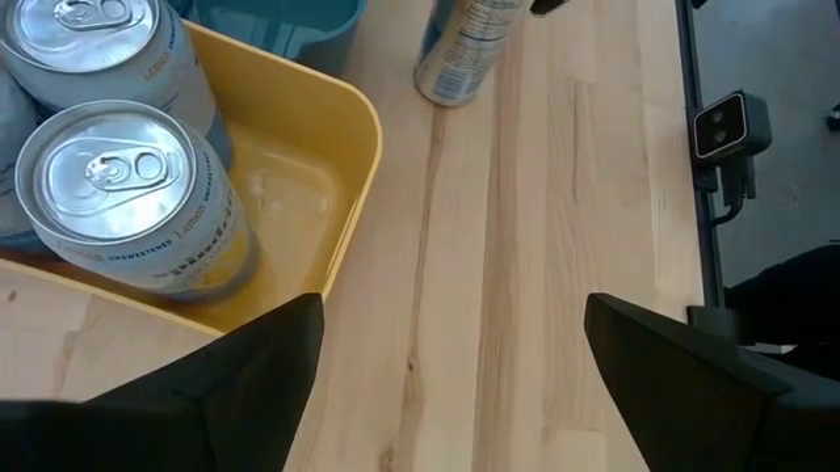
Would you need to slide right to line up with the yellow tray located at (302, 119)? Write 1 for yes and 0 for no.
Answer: 0
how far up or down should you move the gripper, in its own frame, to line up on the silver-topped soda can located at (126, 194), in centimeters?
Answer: up by 2.0 centimeters
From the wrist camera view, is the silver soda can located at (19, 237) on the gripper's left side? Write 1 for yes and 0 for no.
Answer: 1
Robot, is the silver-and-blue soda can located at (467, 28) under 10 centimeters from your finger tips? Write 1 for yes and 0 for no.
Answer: 0
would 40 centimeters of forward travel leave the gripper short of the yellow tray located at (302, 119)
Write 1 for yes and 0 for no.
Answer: 0
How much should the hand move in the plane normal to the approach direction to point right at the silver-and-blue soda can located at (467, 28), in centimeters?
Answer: right by 1.7 centimeters, up by 9.0 centimeters
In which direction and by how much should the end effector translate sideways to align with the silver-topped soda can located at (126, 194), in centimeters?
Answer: left by 11.3 centimeters
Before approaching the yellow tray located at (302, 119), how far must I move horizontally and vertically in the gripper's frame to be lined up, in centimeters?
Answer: left by 8.3 centimeters, up by 3.6 centimeters
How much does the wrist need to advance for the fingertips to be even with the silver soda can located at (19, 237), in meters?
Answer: 0.084 meters
